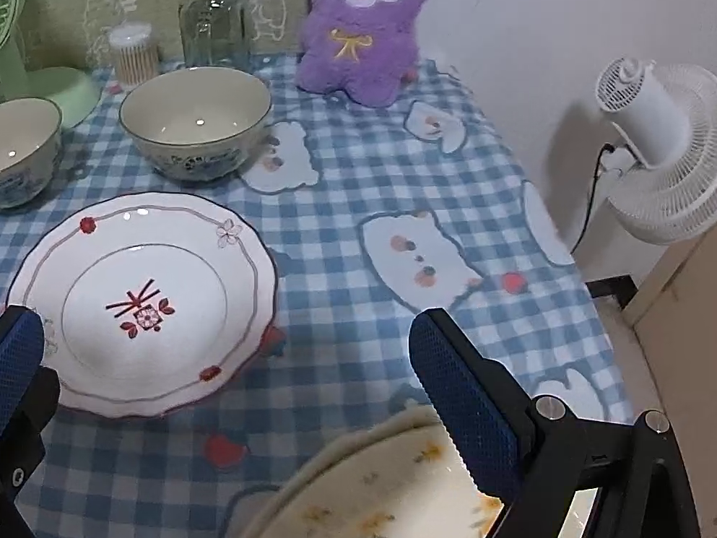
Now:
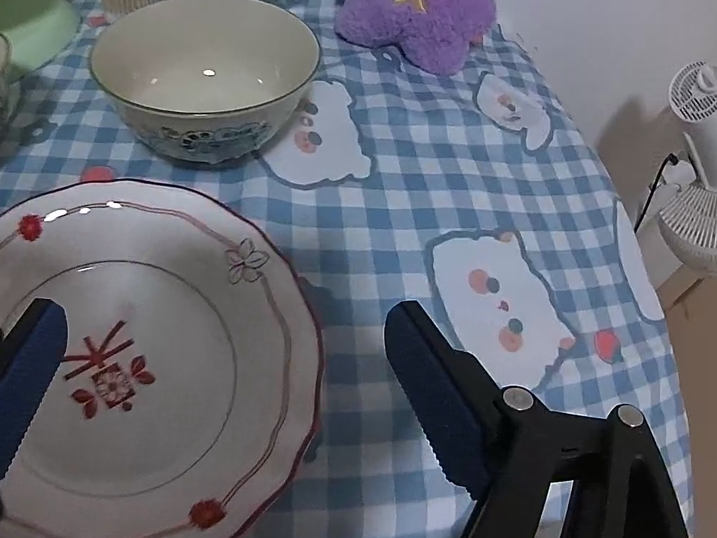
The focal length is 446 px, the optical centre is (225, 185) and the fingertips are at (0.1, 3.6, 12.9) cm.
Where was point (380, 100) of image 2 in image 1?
[326, 131]
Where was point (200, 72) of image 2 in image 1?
[194, 122]
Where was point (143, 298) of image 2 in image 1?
[164, 265]
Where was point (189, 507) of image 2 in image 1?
[198, 372]
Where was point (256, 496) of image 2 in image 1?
[238, 359]
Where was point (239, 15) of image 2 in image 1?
[218, 80]
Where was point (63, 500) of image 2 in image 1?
[117, 382]
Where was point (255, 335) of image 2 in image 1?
[236, 276]
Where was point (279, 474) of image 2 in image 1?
[252, 346]
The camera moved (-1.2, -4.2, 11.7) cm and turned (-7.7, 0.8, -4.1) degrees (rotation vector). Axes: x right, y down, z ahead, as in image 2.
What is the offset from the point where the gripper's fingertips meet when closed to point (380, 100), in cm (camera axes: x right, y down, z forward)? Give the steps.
In image 1: (326, 131)
Lens distortion: too large to triangulate
Estimated depth ≈ 30.7 cm
Right of the camera ≈ 11.3 cm
Down from the camera ≈ -6.2 cm
Offset = (right, down, depth) - fingertips = (11.3, -6.2, 30.7) - (0.1, 3.6, 12.9) = (11.2, -9.8, 17.8) cm
Would the fingertips close on that exact spot? no
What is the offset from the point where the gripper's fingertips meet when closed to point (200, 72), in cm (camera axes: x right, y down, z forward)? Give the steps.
In image 1: (194, 122)
Lens distortion: too large to triangulate
Estimated depth ≈ 27.9 cm
Right of the camera = (x - centre x) * depth / focal length = (200 - 225) * 27.9 / 446 = -1.6 cm
Down from the camera = (y - centre y) * depth / focal length = (72 - 185) * 27.9 / 446 = -7.1 cm
Offset = (right, down, depth) - fingertips = (-1.6, -7.1, 27.9) - (0.1, 3.6, 12.9) = (-1.7, -10.7, 15.0) cm
Would the fingertips close on that exact spot? no
